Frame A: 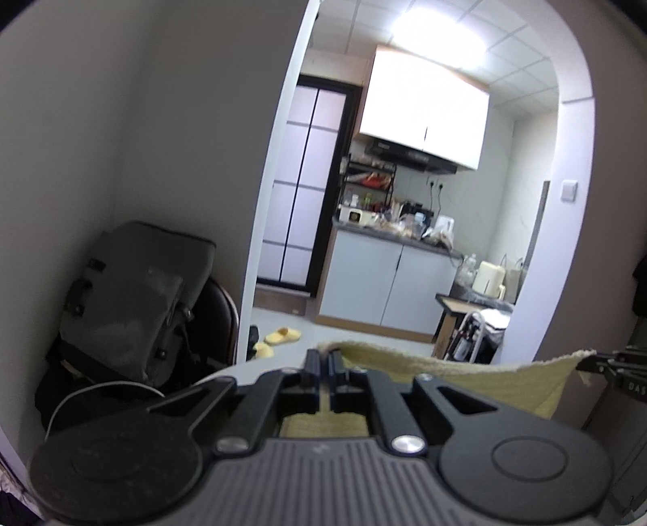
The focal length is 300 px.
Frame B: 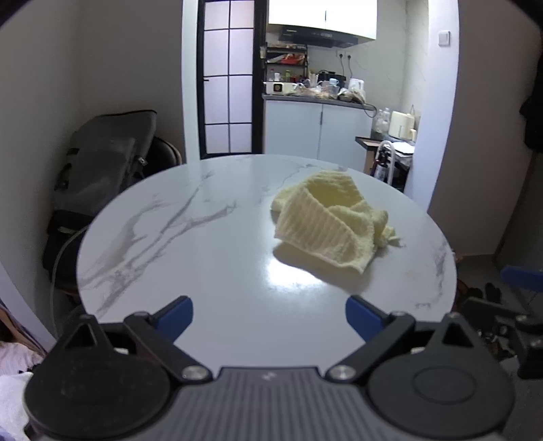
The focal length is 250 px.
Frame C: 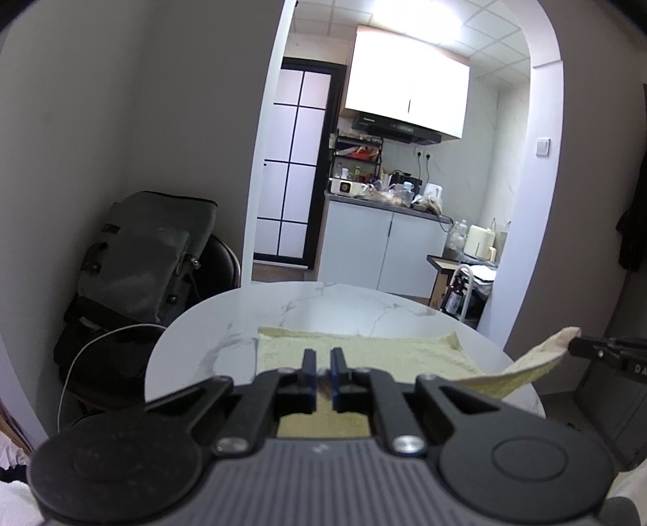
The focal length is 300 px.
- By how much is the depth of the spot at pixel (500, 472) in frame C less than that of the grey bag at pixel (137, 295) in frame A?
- 0.56m
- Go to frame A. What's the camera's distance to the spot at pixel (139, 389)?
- Around 0.54m
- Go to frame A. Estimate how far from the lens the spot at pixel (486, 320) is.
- Around 1.26m
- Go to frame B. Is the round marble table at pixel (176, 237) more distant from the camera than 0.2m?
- Yes
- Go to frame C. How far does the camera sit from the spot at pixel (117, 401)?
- Around 0.55m
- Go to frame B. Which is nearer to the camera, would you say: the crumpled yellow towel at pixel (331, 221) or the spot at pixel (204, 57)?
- The crumpled yellow towel at pixel (331, 221)
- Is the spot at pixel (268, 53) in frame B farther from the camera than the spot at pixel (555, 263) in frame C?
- Yes
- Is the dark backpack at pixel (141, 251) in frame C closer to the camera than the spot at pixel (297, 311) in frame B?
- No
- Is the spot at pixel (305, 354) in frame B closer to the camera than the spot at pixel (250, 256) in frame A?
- Yes
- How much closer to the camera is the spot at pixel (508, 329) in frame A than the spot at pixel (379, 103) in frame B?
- 1.04m
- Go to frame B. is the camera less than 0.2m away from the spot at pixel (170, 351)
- Yes
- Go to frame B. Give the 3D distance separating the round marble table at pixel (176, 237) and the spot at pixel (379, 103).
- Around 2.74m
